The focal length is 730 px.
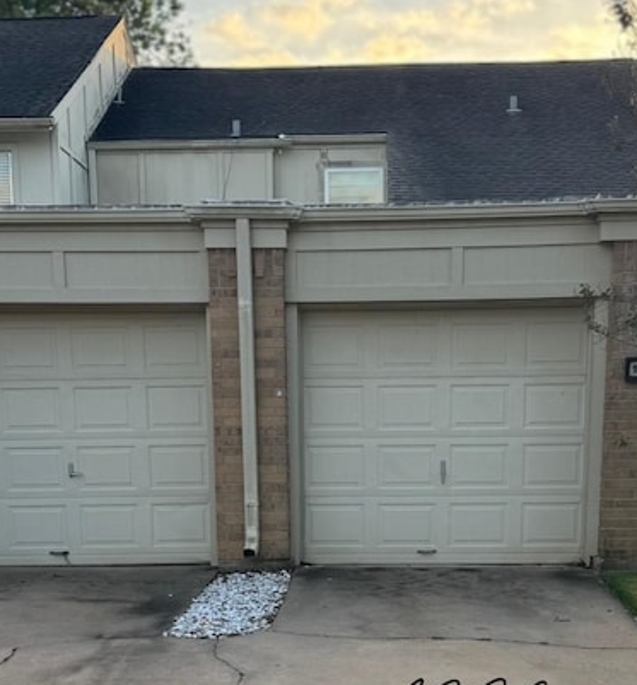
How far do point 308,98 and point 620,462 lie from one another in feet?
32.6

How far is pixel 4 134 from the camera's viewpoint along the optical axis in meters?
11.6

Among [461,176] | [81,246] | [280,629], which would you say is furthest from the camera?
[461,176]

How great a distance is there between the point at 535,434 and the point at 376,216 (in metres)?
2.41

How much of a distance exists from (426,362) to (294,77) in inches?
393

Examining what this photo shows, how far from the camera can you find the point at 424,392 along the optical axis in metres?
6.68

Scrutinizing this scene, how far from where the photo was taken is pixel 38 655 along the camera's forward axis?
16.2ft

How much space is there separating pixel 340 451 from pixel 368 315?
127 centimetres

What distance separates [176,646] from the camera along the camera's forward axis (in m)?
5.05

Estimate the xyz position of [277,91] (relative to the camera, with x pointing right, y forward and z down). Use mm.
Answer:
(-818, 14265, -5027)

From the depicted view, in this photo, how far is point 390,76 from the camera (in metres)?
14.6

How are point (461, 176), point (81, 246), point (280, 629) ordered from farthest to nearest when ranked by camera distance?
1. point (461, 176)
2. point (81, 246)
3. point (280, 629)

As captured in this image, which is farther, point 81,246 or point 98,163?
point 98,163

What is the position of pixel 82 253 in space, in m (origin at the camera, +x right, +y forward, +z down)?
(-2.07, 6.35, -0.79)

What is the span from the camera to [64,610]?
19.0 feet

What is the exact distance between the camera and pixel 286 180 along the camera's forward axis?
42.2ft

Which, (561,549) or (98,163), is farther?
(98,163)

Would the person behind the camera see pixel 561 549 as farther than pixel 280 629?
Yes

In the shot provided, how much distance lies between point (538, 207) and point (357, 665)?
12.5ft

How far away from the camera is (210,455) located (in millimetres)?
6689

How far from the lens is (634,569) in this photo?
21.4ft

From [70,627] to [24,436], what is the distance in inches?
79.0

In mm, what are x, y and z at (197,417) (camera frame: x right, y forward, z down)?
(-1102, 6720, 668)
